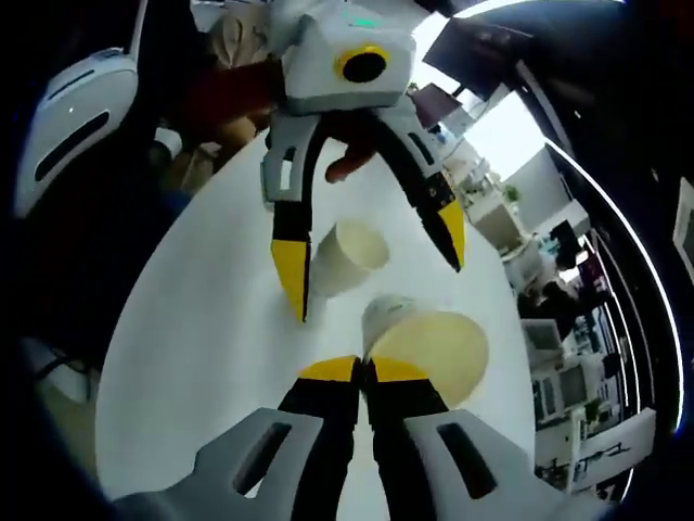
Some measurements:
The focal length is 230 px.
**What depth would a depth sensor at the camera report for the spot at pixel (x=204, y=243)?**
25.6 cm

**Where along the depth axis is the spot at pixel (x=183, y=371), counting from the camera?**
16.6 cm

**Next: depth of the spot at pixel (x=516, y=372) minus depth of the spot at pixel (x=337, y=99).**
48.6 cm

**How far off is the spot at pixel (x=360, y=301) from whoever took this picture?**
37.5 cm

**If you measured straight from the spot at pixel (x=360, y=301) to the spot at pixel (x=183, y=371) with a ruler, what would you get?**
28.6 cm

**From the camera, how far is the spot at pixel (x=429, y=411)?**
6.2 cm

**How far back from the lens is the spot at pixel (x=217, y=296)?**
23.7 cm

